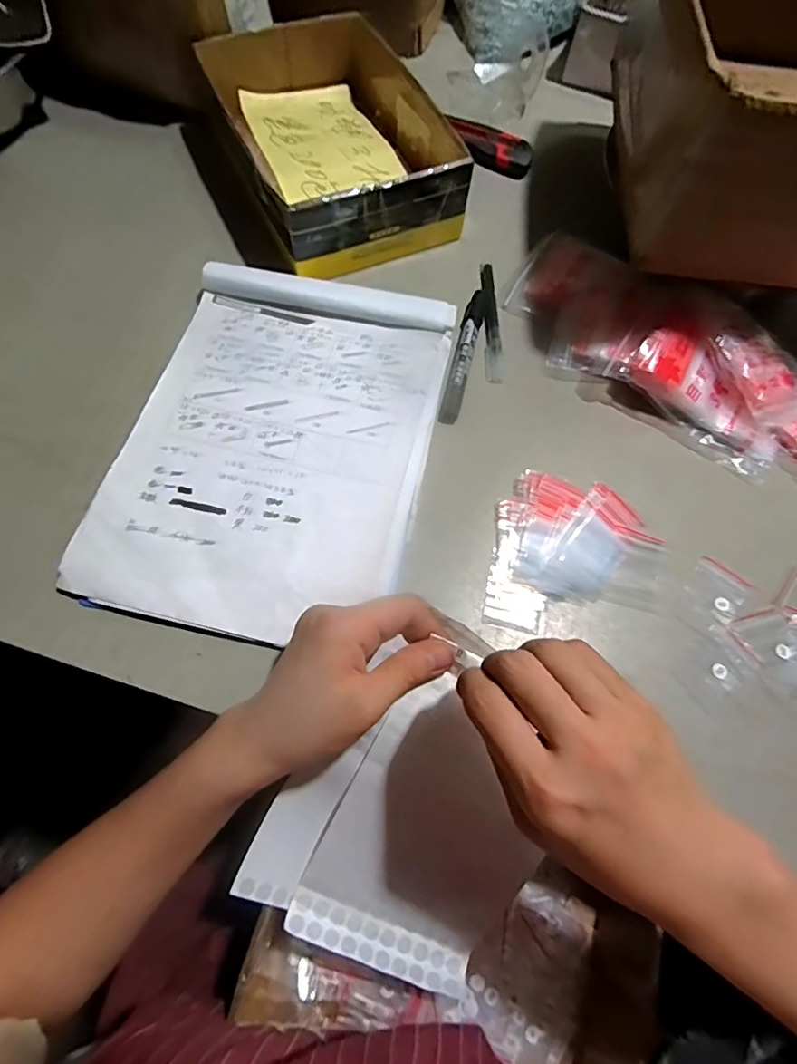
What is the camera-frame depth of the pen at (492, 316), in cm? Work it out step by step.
Edge pixels: (487, 263), (495, 383)
True span parallel to the image plane ≈ 11.0 cm
Span in pixels = sqrt((495 - 487)^2 + (383 - 263)^2) = 120 px
Focal length ≈ 540 px
Depth = focal length * true span / span in pixels = 540 * 11.0 / 120 = 49.5 cm
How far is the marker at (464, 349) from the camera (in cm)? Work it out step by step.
Edge pixels: (481, 289), (444, 425)
True span parallel to the image plane ≈ 12.1 cm
Span in pixels = sqrt((481 - 444)^2 + (425 - 289)^2) = 141 px
Depth = focal length * true span / span in pixels = 540 * 12.1 / 141 = 46.3 cm
